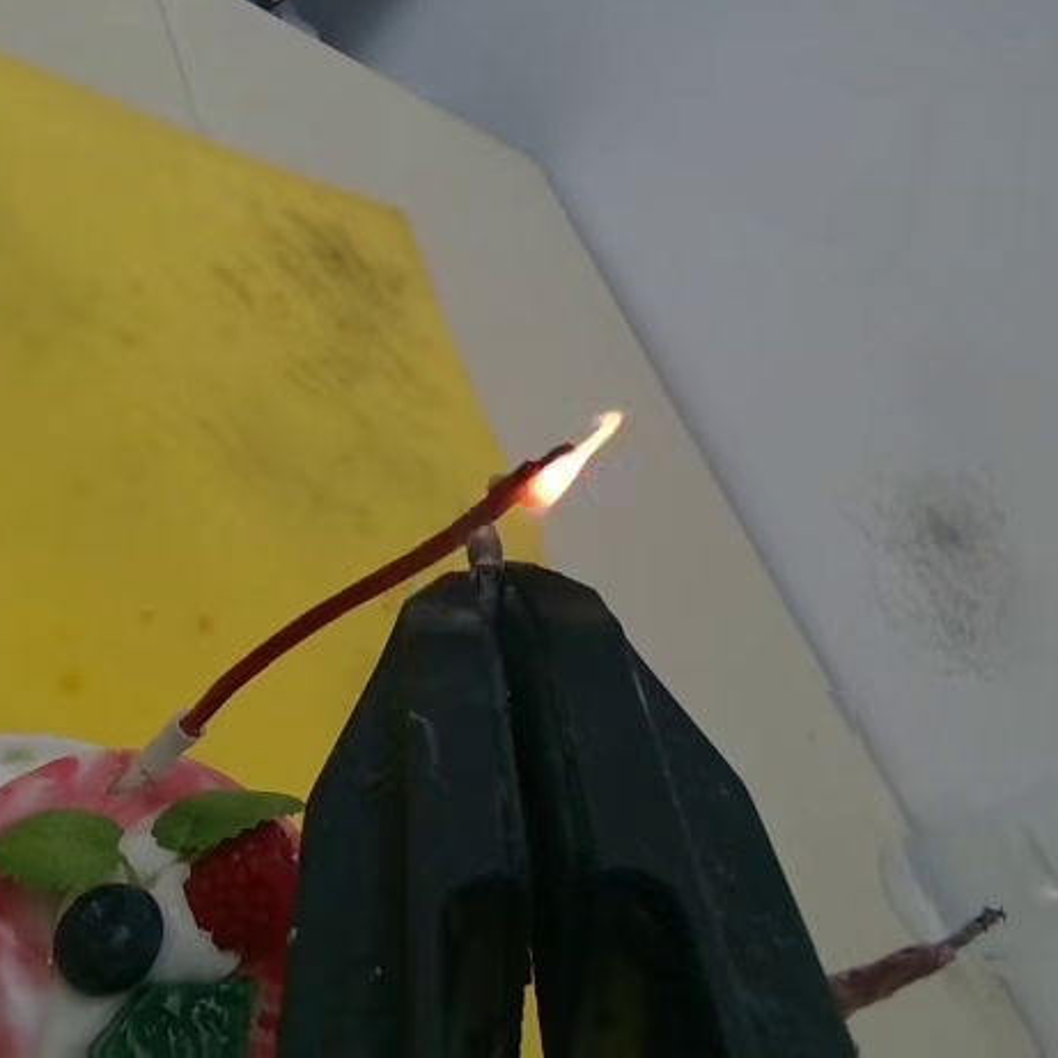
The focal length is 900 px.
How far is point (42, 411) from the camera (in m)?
0.285
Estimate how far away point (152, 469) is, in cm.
30.2
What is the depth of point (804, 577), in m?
0.649
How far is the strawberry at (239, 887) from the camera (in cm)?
12.9
